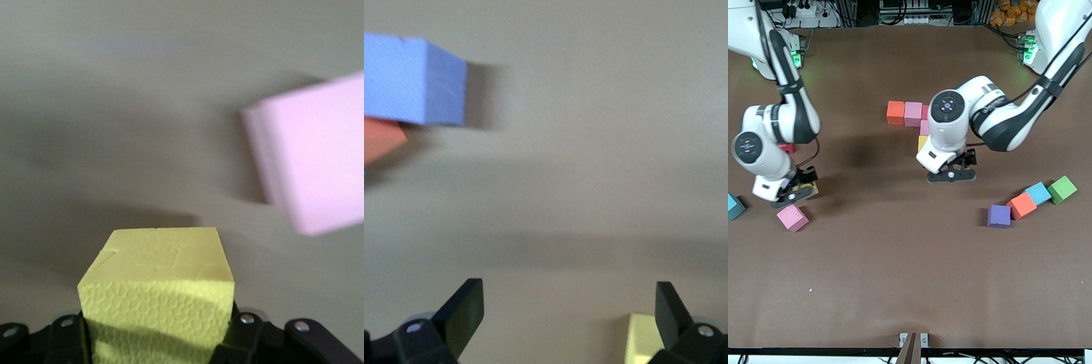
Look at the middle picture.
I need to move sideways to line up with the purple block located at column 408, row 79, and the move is 12.3 cm left.
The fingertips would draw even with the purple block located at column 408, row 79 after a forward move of 6.2 cm.
